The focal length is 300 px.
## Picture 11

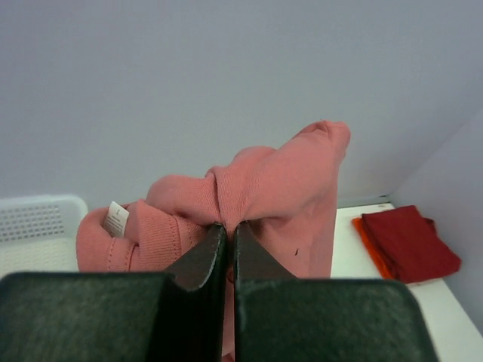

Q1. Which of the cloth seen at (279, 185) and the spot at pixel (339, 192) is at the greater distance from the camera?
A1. The spot at pixel (339, 192).

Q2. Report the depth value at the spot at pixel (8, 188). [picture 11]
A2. Roughly 0.505 m.

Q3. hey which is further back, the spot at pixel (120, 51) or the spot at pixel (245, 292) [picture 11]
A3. The spot at pixel (120, 51).

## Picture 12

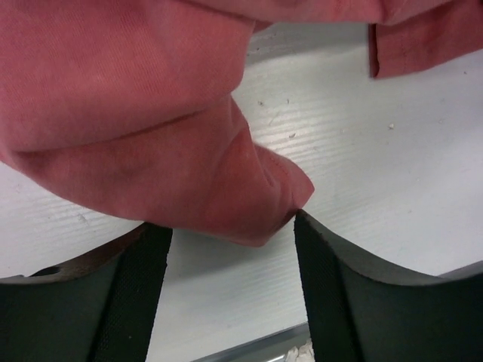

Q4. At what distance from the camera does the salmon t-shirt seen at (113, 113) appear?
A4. Roughly 0.082 m.

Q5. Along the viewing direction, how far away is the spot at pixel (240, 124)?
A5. Roughly 0.113 m.

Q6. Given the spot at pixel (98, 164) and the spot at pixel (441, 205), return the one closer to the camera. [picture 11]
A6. The spot at pixel (98, 164).

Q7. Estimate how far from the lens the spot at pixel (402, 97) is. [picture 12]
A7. Roughly 0.159 m.

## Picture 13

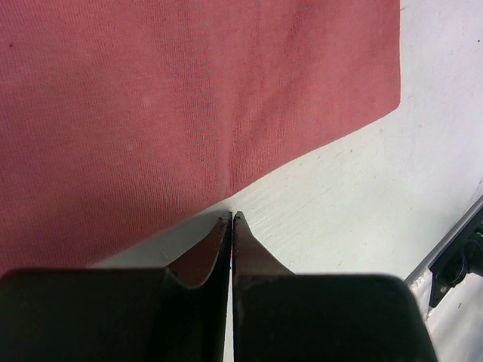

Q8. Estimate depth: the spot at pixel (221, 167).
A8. Roughly 0.136 m.

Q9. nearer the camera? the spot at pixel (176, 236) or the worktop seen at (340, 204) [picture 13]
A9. The spot at pixel (176, 236).

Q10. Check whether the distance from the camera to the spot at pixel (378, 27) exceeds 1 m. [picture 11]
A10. No.

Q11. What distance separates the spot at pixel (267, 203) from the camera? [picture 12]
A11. Roughly 0.125 m.

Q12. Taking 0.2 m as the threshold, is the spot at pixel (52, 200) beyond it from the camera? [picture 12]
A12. No.

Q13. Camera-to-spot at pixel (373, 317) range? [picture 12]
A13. Roughly 0.061 m.

